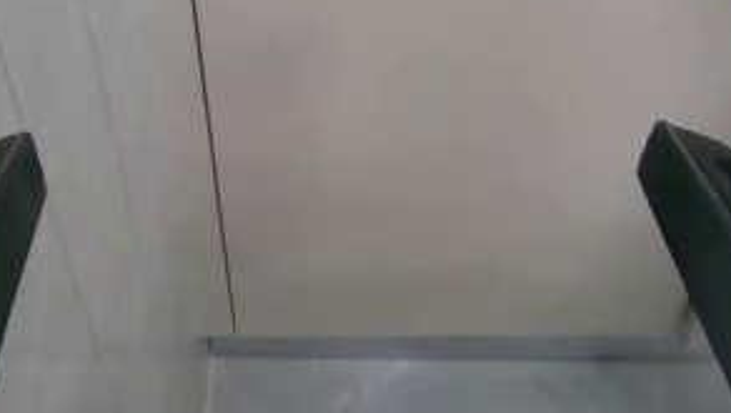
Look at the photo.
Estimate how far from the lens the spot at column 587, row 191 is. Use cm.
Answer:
75.4cm
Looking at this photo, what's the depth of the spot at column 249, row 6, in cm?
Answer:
59.7cm
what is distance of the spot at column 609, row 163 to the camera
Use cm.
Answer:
73.3cm
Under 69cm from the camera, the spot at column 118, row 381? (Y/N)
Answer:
Y
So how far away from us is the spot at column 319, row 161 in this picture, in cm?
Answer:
70.9cm
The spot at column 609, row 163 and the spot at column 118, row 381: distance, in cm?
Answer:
45.5cm
